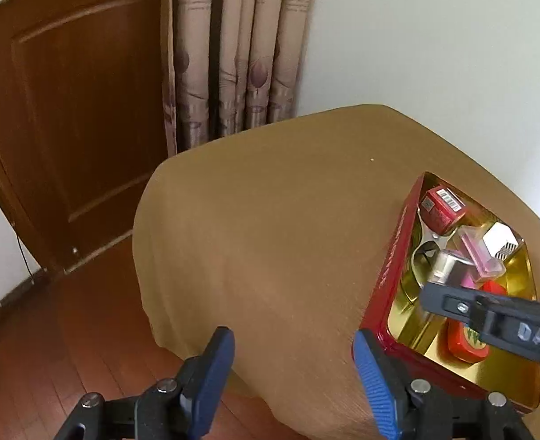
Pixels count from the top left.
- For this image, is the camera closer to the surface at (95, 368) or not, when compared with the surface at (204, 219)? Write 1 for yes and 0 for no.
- 0
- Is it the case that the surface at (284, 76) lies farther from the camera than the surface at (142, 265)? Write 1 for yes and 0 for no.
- 1
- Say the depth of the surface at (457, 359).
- 17.9 centimetres
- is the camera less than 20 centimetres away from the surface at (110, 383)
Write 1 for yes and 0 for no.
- 0
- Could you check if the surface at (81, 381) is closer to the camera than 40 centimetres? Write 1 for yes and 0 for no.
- 0
